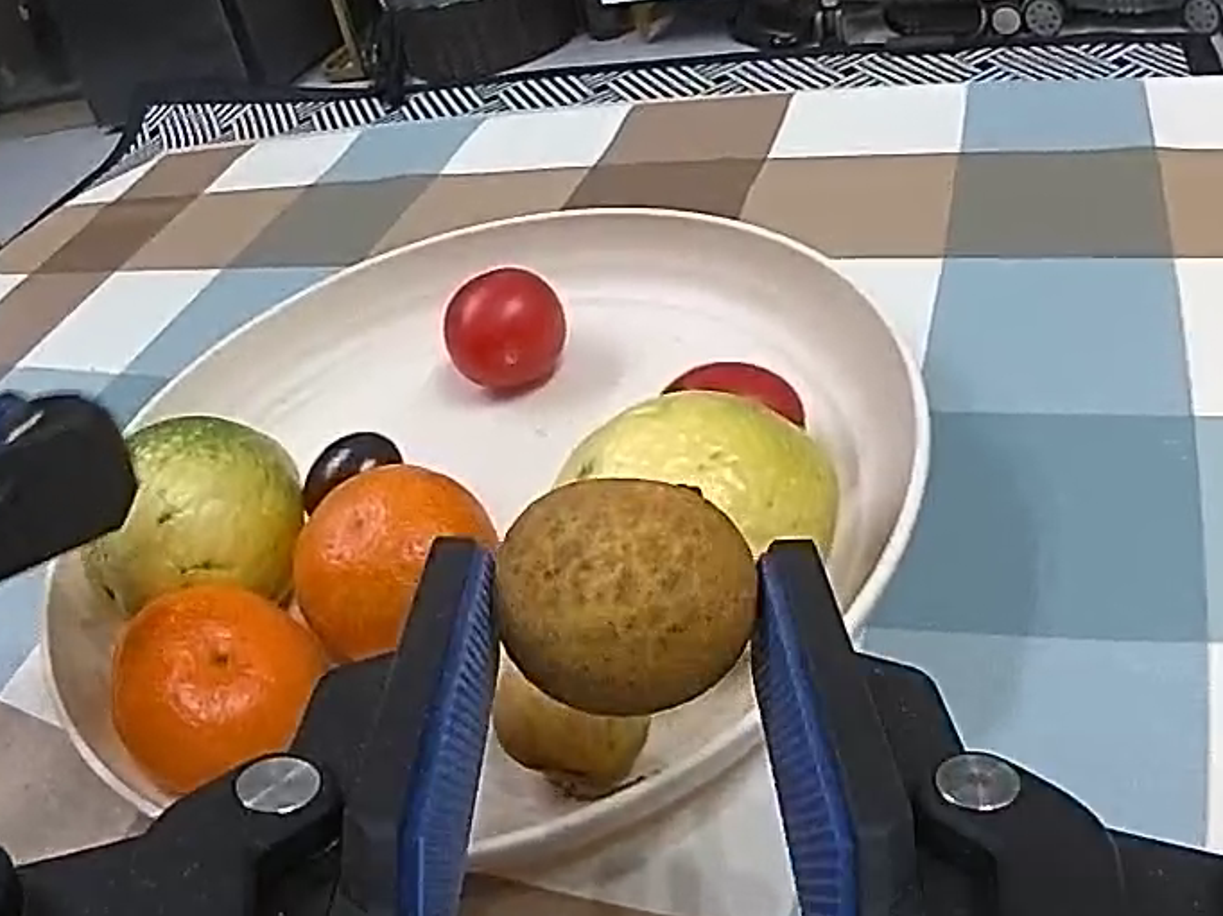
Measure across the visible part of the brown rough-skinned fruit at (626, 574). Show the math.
True size ≈ 2.6 cm
Edges: (626, 479), (626, 716)
Apparent size = 716 - 479 = 237 px
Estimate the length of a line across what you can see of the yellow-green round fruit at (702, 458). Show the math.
True size ≈ 4.1 cm
Edges: (606, 424), (839, 507)
Apparent size = sqrt((839 - 606)^2 + (507 - 424)^2) = 247 px
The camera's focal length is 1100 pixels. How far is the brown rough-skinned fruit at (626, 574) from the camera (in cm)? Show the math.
Distance from the camera = focal length * true size / apparent size = 1100 * 2.6 / 237 = 12.1 cm
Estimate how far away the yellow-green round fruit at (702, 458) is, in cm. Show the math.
Distance from the camera = focal length * true size / apparent size = 1100 * 4.1 / 247 = 18.3 cm
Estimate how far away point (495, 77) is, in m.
1.876
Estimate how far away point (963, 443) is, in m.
0.227
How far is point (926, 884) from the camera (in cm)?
7.1
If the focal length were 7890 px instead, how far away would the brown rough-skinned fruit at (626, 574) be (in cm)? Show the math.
Distance from the camera = focal length * true size / apparent size = 7890 * 2.6 / 237 = 86.6 cm
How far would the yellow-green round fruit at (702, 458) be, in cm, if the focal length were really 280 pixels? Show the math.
Distance from the camera = focal length * true size / apparent size = 280 * 4.1 / 247 = 4.6 cm
